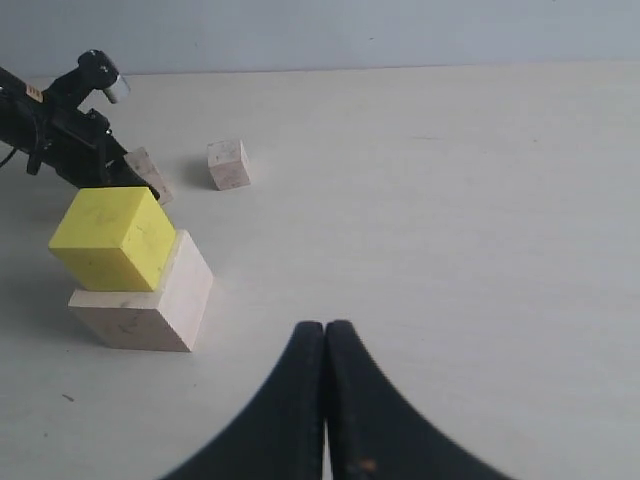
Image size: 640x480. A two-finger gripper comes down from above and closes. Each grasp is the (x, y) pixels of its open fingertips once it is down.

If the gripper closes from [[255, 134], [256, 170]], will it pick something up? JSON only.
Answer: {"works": false, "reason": "finger_hits_object"}

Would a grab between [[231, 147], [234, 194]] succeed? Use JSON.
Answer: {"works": true}

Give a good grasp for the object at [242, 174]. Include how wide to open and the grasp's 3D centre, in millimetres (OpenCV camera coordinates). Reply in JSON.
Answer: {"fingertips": [[206, 175], [258, 164]], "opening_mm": 63, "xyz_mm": [-102, -60, 585]}

